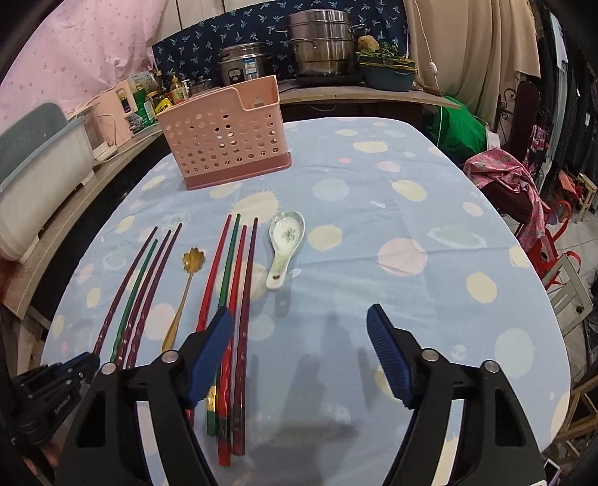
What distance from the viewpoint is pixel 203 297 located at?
0.669 feet

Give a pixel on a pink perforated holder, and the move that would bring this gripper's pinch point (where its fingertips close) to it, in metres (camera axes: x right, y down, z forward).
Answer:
(227, 138), offset (-0.107, -0.200, 0.167)

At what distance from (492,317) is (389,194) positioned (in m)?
0.185

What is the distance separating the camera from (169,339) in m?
0.172

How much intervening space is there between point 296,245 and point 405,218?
0.402 feet

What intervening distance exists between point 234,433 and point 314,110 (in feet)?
2.953

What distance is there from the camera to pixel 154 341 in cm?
17.6

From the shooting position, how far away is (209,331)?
86 mm

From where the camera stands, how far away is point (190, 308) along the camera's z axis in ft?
0.647

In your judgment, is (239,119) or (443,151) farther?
(443,151)

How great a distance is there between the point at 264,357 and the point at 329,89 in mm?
883

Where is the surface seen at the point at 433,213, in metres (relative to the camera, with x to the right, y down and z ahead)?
(0.154, -0.044, 0.235)

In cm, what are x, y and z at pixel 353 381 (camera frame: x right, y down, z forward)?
(3.6, 9.0, 13.8)

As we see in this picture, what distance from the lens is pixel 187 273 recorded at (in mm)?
228

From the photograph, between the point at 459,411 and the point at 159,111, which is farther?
the point at 159,111

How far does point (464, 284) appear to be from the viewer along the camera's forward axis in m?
0.170

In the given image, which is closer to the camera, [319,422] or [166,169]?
[319,422]

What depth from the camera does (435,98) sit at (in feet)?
2.064
